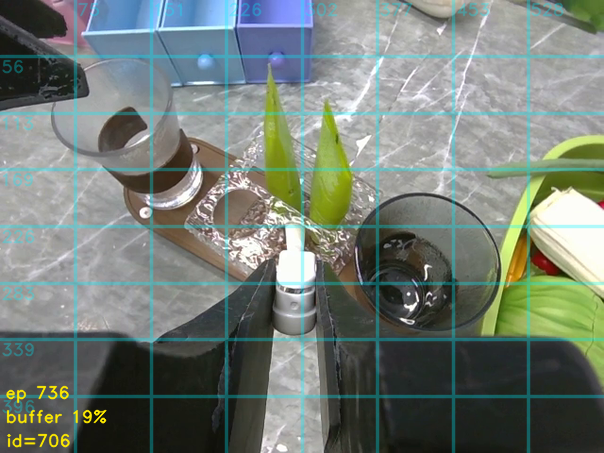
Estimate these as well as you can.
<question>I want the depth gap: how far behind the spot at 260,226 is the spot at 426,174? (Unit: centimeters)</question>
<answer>13.1</answer>
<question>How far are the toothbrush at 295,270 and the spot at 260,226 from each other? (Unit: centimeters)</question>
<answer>12.8</answer>
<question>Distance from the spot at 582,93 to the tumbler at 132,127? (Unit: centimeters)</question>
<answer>47.8</answer>
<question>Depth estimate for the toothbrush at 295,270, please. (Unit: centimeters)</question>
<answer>12.8</answer>
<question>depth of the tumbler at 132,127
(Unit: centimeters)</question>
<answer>31.7</answer>
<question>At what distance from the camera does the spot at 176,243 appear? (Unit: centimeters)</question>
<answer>33.4</answer>
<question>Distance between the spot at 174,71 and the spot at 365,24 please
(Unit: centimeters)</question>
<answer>24.0</answer>
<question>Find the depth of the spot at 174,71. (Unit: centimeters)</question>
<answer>40.6</answer>
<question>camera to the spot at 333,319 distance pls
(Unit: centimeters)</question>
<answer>8.8</answer>
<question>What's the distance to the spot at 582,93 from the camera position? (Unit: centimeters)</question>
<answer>41.7</answer>
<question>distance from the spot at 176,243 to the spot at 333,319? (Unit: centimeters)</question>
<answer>27.6</answer>
